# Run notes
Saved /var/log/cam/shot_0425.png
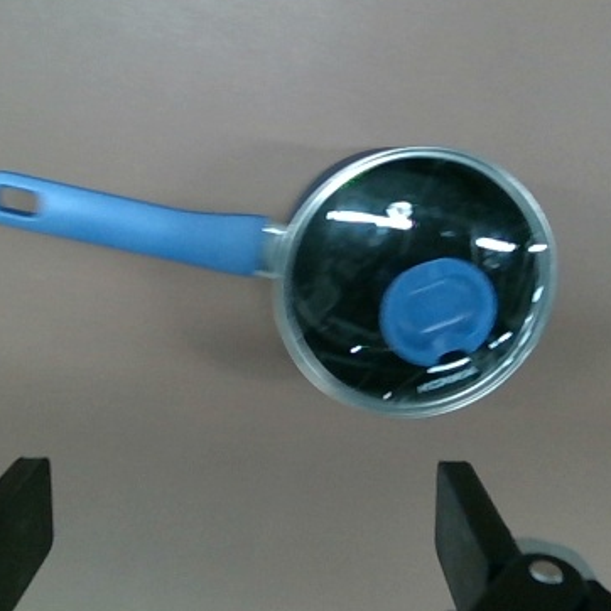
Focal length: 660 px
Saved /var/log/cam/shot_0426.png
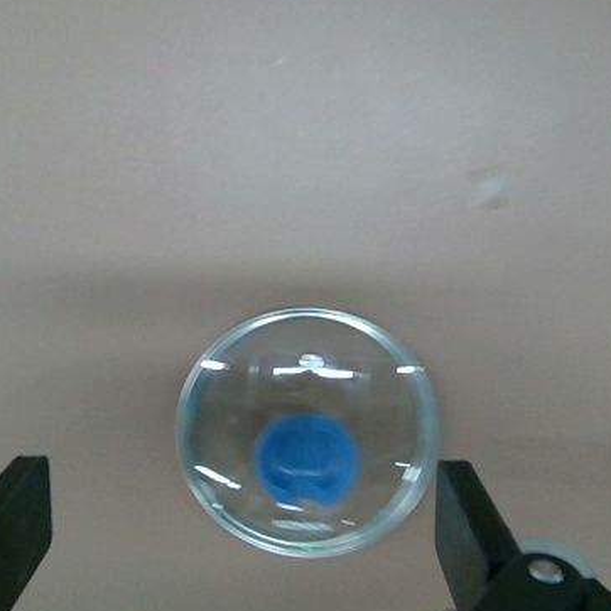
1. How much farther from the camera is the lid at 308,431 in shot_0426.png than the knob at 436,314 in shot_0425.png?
2.3 in.
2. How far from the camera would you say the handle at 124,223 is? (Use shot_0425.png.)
14.8 in.
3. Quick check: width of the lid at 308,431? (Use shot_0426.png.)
7.0 in.
